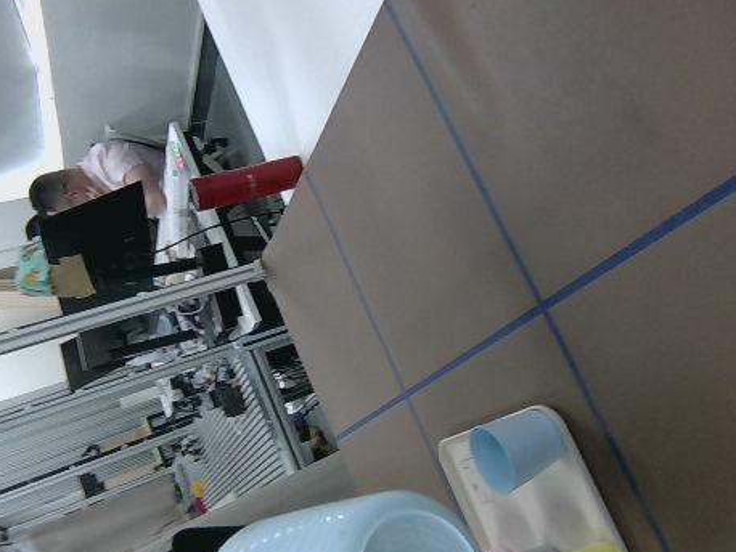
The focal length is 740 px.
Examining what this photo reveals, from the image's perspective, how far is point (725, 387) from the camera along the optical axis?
1.949ft

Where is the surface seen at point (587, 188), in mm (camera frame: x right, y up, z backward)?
(195, 78, -668)

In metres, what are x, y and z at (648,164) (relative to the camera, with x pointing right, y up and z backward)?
(0.224, 0.089, -0.601)

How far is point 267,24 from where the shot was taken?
144.5 centimetres

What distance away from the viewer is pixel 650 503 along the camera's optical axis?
0.709 metres

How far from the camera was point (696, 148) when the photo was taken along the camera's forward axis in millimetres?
558

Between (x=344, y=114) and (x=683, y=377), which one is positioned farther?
(x=344, y=114)

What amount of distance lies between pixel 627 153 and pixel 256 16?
3.461ft

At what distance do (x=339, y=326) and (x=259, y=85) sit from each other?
1.960 feet

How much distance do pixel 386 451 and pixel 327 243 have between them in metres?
0.365

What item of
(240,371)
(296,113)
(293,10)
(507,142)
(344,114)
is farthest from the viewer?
(240,371)

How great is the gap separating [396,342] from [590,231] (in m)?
0.471

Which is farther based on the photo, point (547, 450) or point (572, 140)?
point (547, 450)

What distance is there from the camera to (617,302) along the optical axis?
0.674 meters

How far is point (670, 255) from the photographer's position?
606 millimetres

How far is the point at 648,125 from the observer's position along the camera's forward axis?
591mm

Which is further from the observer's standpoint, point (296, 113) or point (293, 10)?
point (296, 113)

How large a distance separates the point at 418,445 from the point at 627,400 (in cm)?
47.8

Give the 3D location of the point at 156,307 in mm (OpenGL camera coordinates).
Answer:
(-420, -62, -1468)

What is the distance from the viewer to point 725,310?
57.4 cm

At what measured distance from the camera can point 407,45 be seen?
0.853 metres

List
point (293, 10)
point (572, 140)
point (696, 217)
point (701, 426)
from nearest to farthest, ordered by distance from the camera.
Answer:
point (696, 217), point (701, 426), point (572, 140), point (293, 10)

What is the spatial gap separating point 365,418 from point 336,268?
27.2 centimetres
